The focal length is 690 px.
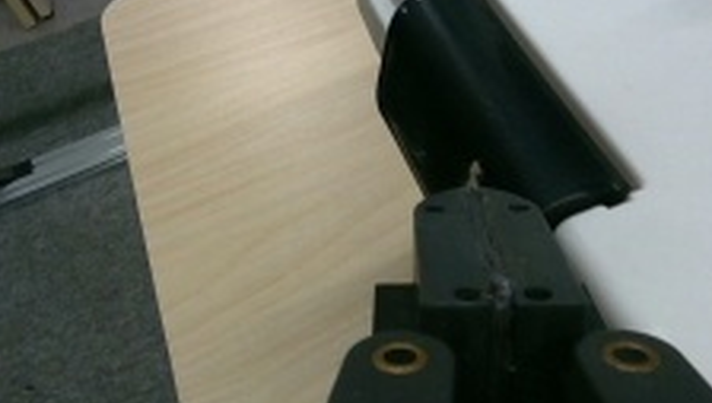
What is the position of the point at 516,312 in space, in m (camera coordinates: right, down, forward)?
(0.018, 0.013, 0.077)

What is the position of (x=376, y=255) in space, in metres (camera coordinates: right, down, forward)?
(0.009, 0.023, 0.290)

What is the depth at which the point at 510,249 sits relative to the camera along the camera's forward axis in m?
0.087

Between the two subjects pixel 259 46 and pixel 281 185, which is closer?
pixel 281 185

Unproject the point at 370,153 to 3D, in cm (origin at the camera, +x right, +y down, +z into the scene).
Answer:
(0.7, -2.2, 32.5)

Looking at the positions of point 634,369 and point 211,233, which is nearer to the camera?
point 634,369

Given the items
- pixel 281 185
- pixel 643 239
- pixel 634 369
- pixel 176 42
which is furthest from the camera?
pixel 176 42

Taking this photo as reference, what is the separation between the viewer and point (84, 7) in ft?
5.442

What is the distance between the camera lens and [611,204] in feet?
0.398

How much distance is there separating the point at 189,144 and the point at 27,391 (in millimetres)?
857

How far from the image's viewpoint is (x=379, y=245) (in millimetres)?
293

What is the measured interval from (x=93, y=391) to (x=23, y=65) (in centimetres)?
86.2

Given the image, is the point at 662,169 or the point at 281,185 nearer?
the point at 662,169

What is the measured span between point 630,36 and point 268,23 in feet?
0.948

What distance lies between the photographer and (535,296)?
80 mm

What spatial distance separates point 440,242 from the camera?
0.090 metres

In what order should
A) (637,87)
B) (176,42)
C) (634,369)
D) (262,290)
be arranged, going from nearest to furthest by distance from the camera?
(634,369)
(637,87)
(262,290)
(176,42)

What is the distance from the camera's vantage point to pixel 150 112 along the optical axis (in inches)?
14.77

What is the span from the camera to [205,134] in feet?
1.165

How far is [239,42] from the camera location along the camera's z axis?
1.299 ft

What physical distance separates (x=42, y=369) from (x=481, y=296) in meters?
1.123

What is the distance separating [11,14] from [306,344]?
5.612ft

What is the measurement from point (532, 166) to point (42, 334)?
112.9cm
